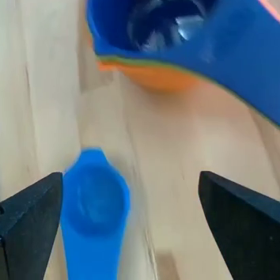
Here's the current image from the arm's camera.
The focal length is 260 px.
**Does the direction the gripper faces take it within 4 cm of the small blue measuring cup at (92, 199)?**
No.

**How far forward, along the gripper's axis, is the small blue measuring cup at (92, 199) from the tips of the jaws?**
6.0 cm.

